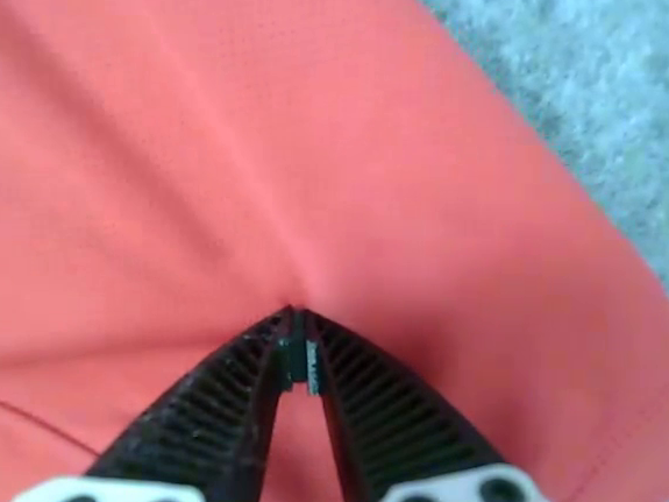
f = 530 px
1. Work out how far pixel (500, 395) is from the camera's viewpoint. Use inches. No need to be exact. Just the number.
5
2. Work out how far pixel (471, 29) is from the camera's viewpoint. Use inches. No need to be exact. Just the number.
4
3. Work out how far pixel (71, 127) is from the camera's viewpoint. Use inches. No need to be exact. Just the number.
4
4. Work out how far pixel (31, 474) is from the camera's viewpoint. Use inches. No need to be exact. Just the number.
5
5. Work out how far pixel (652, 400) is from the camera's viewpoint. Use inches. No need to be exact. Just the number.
5
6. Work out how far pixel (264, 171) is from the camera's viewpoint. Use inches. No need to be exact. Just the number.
4
